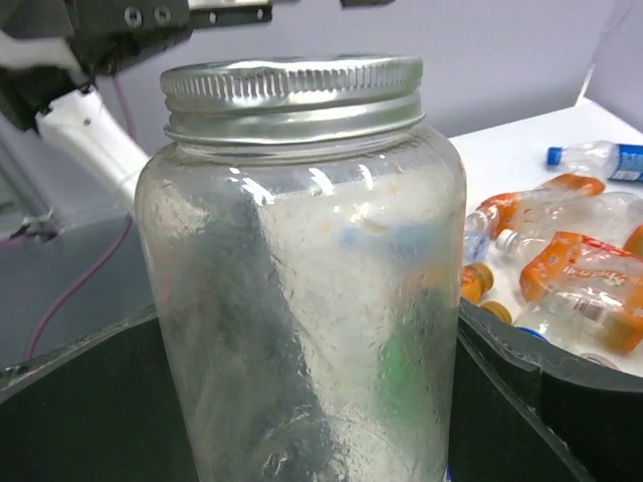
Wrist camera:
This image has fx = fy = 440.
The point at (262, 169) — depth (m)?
Approx. 0.070 metres
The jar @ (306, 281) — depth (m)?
Approx. 0.075 metres
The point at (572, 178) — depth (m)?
Approx. 0.647 metres
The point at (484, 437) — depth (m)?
Approx. 0.093 metres
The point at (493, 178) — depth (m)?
Approx. 0.722 metres
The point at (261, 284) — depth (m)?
Approx. 0.075 metres
